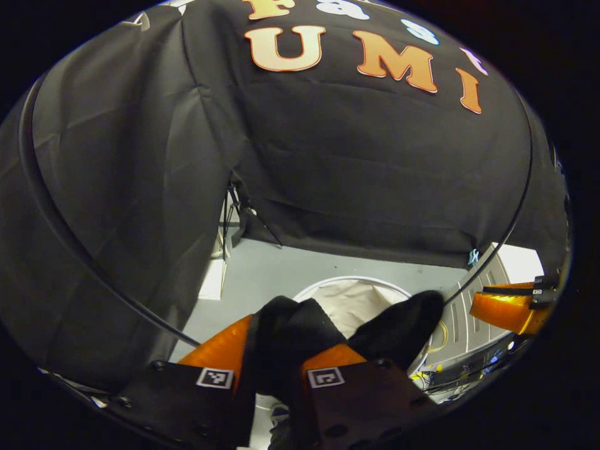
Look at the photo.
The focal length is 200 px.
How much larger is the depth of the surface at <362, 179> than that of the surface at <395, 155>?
About 10.7 cm
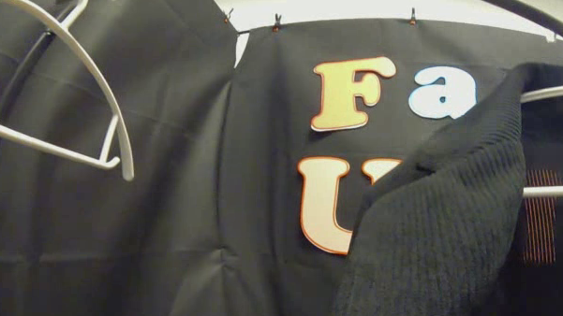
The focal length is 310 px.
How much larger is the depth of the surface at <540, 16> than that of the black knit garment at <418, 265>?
About 6.4 cm
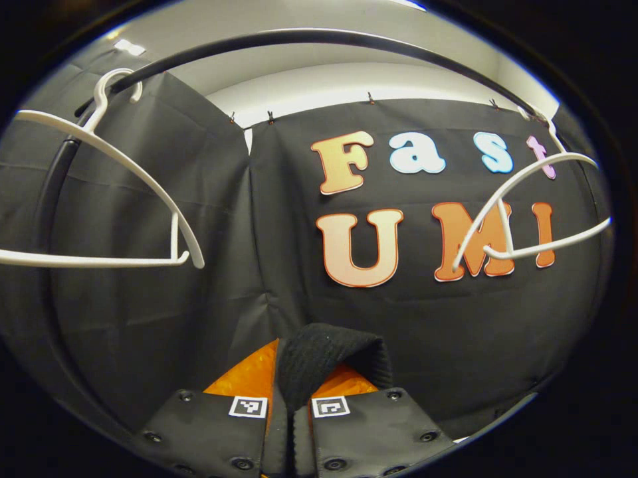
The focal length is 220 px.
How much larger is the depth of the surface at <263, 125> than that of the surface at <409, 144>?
About 25.9 cm
